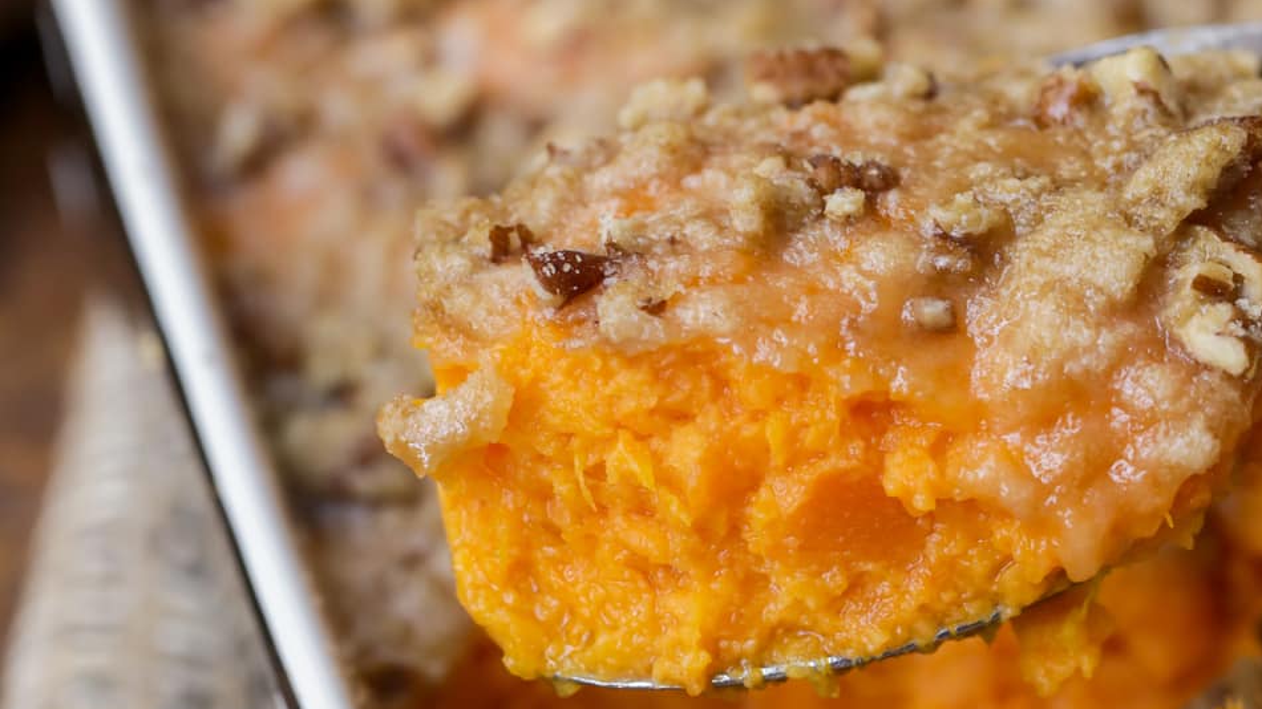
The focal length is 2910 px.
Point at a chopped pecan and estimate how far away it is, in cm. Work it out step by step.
Position in the image: (1221, 300)
Endpoints: (1220, 234), (1225, 372)
Span in the image = sqrt((1225 - 1220)^2 + (372 - 234)^2) = 138 px
Real span ≈ 1.1 cm
Depth = focal length * real span / span in the image = 2910 * 1.1 / 138 = 23.2 cm
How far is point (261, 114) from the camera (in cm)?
31.7
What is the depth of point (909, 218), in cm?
24.0
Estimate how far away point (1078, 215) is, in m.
0.237
